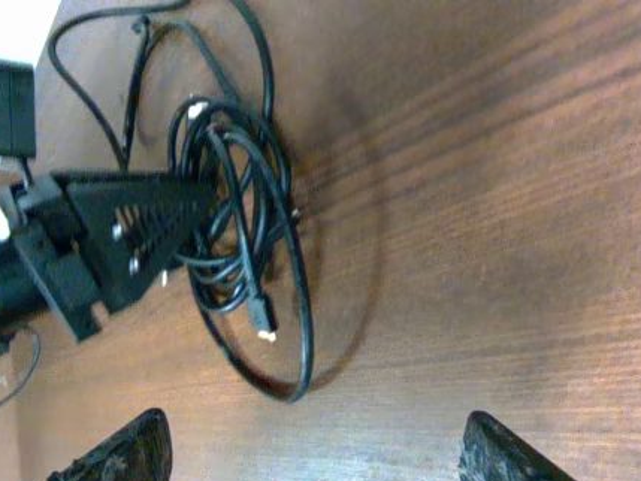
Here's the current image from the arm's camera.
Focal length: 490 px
Relative to the gripper, is the small connector at [257, 303] on the left? (yes/no)
Yes
how much further does the gripper need to advance to be level with the small connector at [257, 303]
About 149mm
